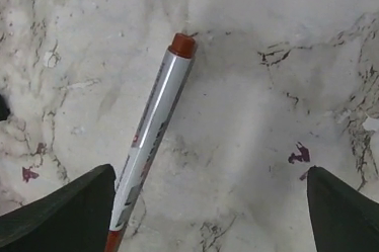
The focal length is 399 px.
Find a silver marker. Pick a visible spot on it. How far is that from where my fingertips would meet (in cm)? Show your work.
Where the fingertips would meet: at (210, 175), depth ≈ 14.9 cm
Silver marker: at (149, 143), depth ≈ 18.5 cm
Forward = object depth - fingertip depth = 18.5 - 14.9 = 3.6 cm
Right of the fingertips ≈ -3.0 cm
Down from the fingertips ≈ -1.0 cm
Distance = √(forward² + right² + down²) = √(3.6² + (-3.0)² + (-1.0)²) = 4.8 cm
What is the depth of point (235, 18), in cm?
16.4
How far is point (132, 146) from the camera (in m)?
0.188
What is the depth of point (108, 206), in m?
0.140
